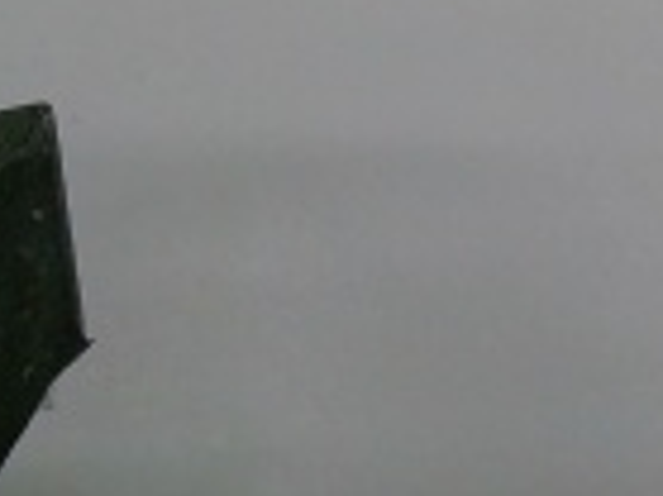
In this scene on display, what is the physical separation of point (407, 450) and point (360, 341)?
18 mm

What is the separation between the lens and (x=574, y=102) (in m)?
0.183

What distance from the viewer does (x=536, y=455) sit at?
145 mm

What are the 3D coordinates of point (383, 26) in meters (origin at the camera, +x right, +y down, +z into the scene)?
(0.010, -0.042, 0.192)

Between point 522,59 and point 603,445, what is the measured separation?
0.248ft

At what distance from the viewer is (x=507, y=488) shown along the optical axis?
14.2 centimetres

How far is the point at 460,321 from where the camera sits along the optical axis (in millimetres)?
156

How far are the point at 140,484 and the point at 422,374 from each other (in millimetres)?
40

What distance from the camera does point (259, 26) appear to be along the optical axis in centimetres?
19.0

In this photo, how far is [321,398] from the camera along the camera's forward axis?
0.149 metres

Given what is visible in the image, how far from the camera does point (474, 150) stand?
176mm

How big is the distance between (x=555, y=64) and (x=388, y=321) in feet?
0.211

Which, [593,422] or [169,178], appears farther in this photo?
[169,178]

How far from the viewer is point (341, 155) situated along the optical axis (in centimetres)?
17.3

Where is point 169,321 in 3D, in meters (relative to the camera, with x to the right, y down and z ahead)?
(-0.022, 0.010, 0.154)

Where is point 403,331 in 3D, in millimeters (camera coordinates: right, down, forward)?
(11, 12, 155)

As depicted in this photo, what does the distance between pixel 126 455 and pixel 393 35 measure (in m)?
0.089

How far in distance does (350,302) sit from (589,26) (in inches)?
3.10

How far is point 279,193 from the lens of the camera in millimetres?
168
